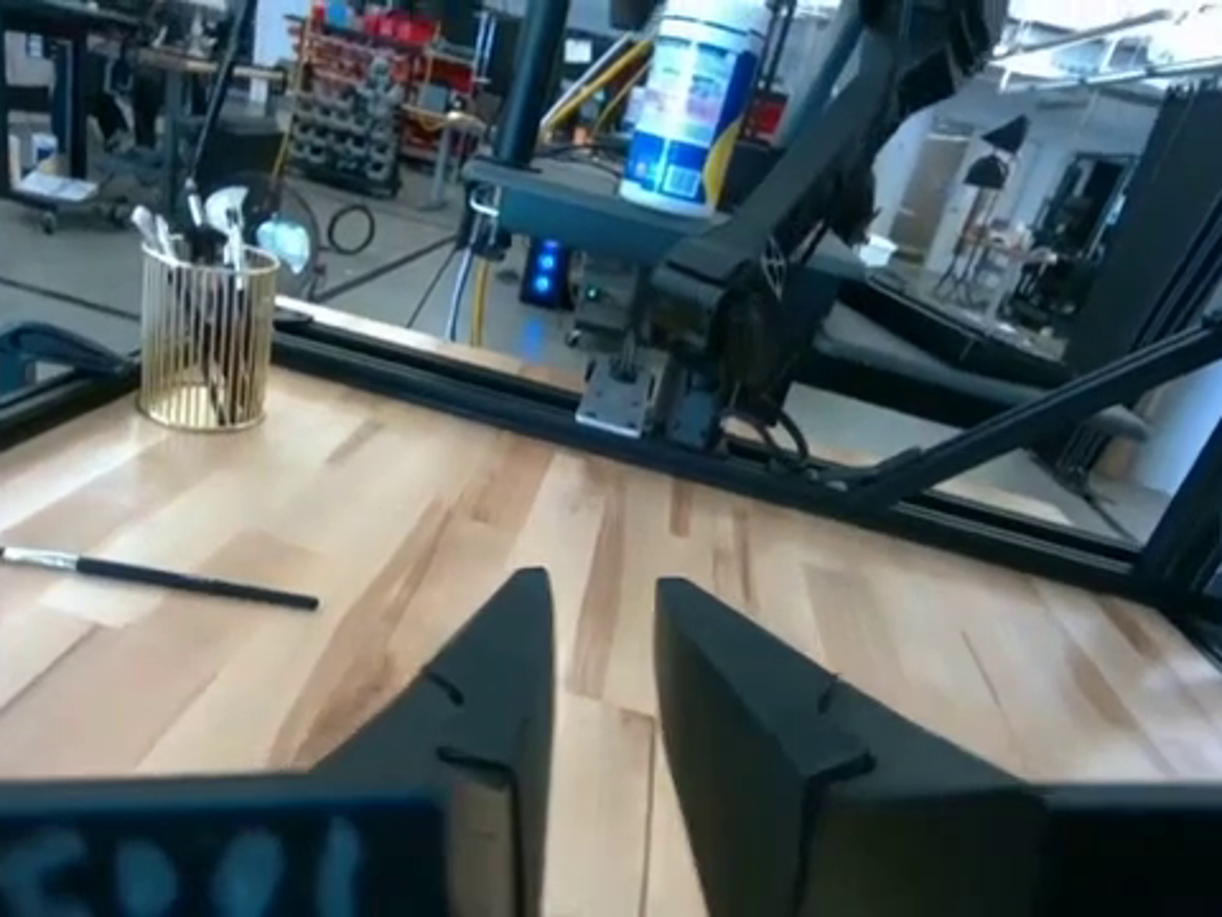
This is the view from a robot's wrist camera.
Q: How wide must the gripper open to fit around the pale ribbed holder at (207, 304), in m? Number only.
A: 0.074
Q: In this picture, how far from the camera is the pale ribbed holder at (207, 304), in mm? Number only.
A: 487
